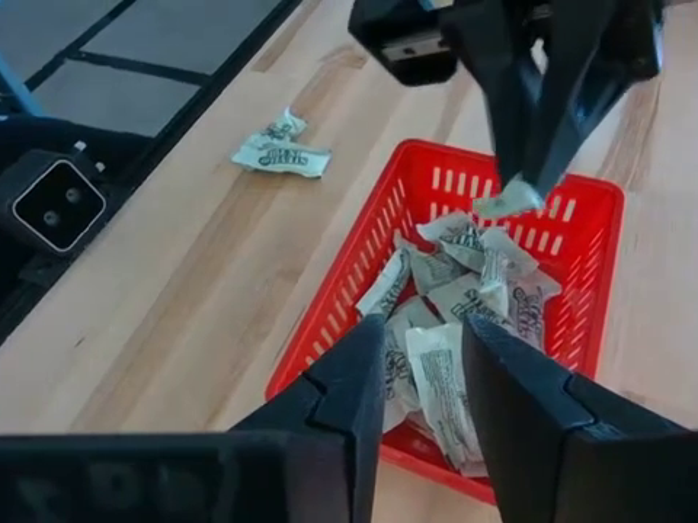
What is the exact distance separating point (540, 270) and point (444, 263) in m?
0.053

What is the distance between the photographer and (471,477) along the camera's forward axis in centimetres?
18.9

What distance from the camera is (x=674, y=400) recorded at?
21.0 centimetres

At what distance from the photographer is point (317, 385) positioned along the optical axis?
0.072 metres

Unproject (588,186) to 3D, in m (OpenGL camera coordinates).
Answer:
(0.114, 0.036, -0.217)

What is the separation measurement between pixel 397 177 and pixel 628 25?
0.396ft

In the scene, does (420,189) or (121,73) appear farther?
(121,73)

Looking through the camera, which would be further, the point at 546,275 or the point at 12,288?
the point at 12,288

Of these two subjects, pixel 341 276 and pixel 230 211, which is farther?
pixel 230 211

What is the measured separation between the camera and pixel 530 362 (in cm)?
7.6

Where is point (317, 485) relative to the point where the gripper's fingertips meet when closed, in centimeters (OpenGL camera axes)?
(-2.3, -0.5, 5.8)

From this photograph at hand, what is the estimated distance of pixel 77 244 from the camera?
0.304m

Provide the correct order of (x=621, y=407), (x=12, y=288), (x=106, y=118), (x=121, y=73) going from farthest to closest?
(x=121, y=73), (x=106, y=118), (x=12, y=288), (x=621, y=407)

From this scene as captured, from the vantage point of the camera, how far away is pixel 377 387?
0.290 ft

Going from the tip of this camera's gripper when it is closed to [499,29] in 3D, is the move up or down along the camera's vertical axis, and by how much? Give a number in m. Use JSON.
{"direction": "up", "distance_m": 0.106}

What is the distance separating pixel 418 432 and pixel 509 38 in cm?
16.5

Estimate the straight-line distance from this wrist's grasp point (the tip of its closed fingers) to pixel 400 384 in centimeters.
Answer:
10.1

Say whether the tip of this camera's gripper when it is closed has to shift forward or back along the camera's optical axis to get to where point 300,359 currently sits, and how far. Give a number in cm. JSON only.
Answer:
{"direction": "forward", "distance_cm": 8.7}

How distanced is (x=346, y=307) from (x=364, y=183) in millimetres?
116

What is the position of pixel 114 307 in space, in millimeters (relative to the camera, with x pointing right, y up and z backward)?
(-135, -26, -286)

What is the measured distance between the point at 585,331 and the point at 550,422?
0.145 metres

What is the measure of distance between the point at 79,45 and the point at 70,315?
222.8 centimetres

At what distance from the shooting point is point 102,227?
12.57 inches

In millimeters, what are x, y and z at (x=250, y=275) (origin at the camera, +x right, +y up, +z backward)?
(-57, -8, -284)

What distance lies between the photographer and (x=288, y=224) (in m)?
0.301

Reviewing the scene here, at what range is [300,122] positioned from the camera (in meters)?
0.340

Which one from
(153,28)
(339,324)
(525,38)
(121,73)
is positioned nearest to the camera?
(525,38)
